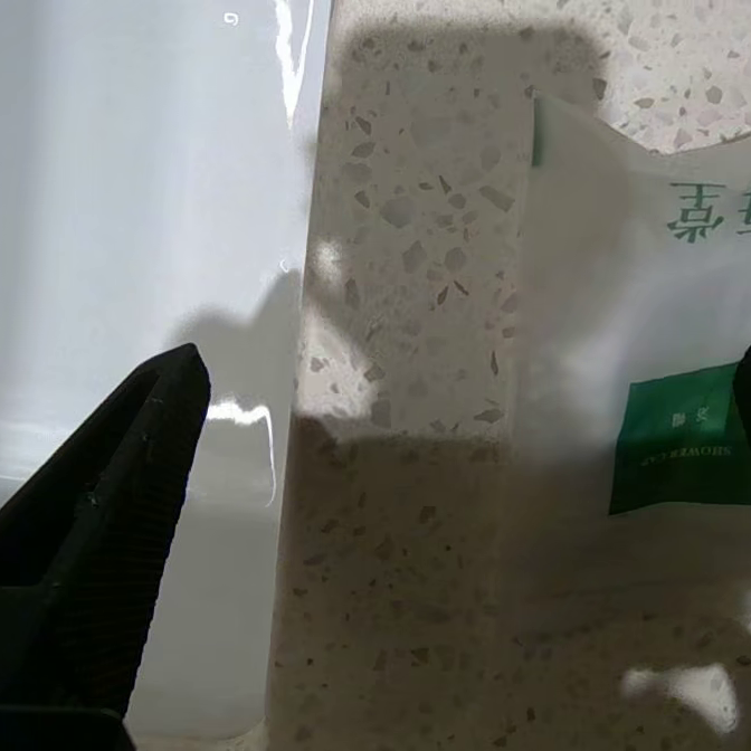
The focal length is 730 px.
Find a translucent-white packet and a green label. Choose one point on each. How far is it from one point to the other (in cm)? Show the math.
Translucent-white packet: at (704, 253), depth ~ 12.4 cm
Green label: at (684, 454), depth ~ 13.1 cm
Offset in the image plane ~ 3.5 cm
Depth offset = 13.1 - 12.4 = 0.7 cm
Total distance = sqrt(offset in the image plane**2 + depth offset**2) = sqrt(3.5**2 + 0.7**2) = 3.6 cm
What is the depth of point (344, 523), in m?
0.14
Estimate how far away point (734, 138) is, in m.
0.12
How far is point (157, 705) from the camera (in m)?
0.18
